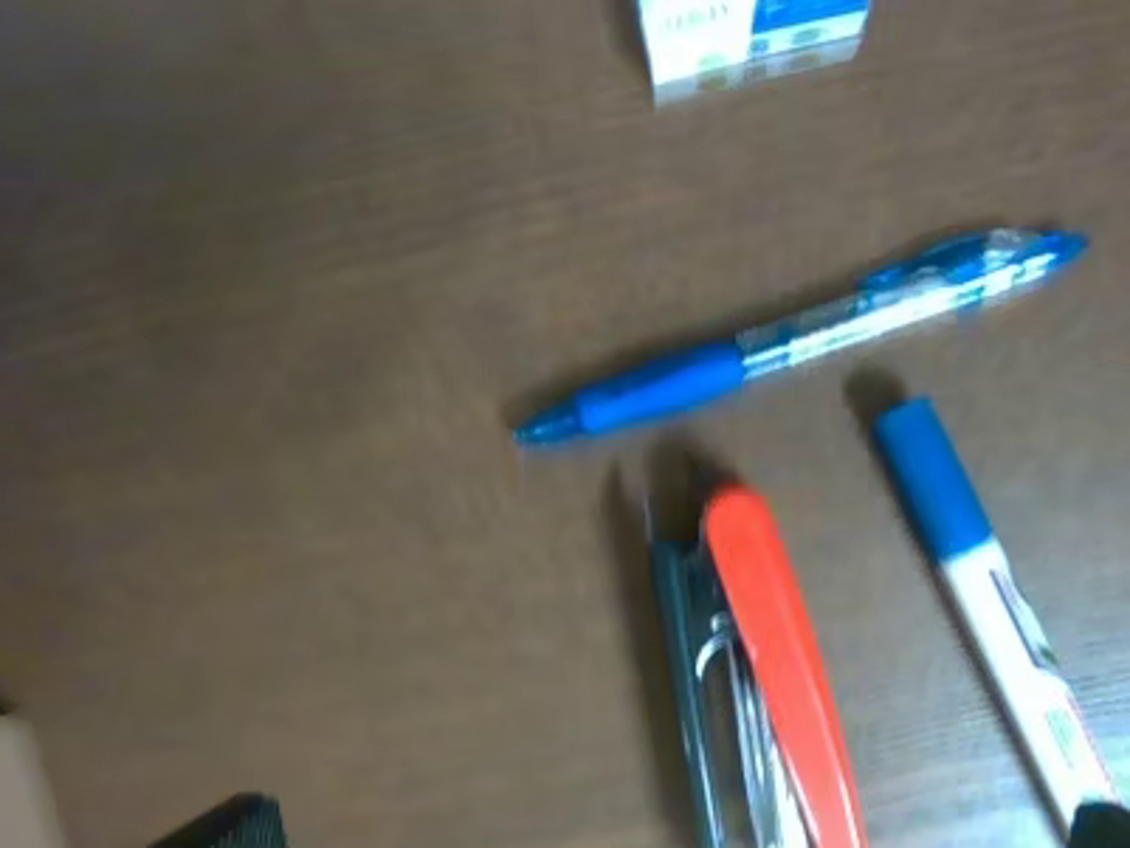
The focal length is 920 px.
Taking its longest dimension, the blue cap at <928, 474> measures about four centimetres.
